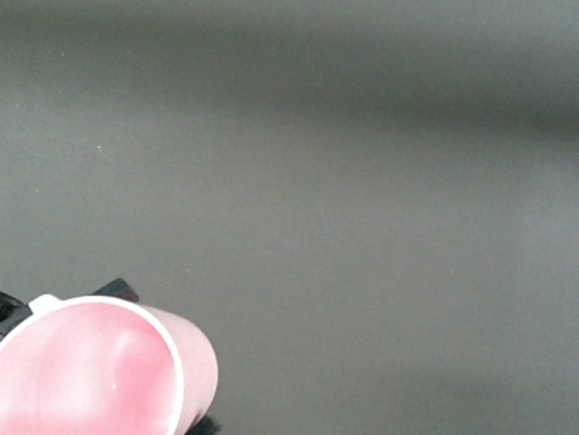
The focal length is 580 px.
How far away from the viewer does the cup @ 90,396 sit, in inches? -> 9.3 inches
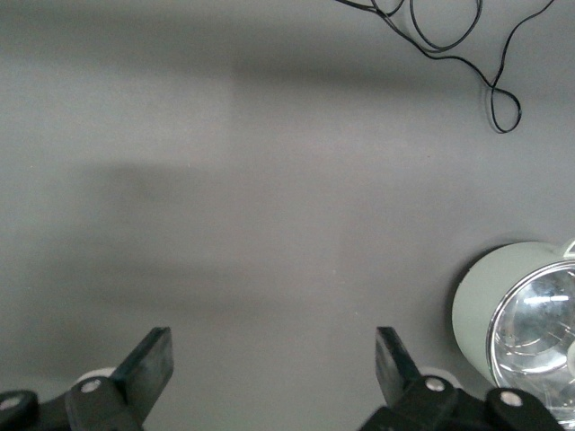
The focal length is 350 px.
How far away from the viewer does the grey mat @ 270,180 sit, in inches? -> 23.1 inches
